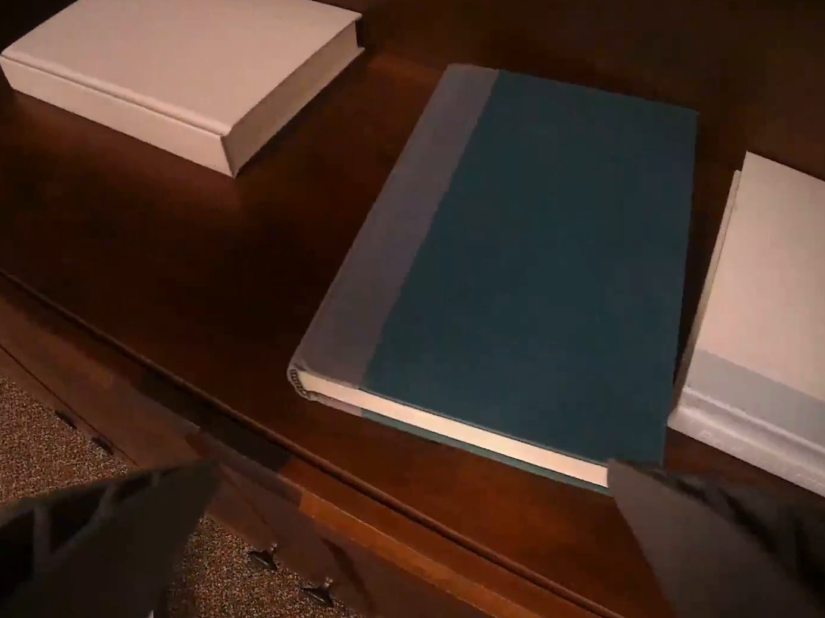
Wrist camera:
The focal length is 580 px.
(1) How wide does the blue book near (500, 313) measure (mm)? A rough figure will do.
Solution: 159
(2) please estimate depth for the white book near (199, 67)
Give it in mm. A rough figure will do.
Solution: 372
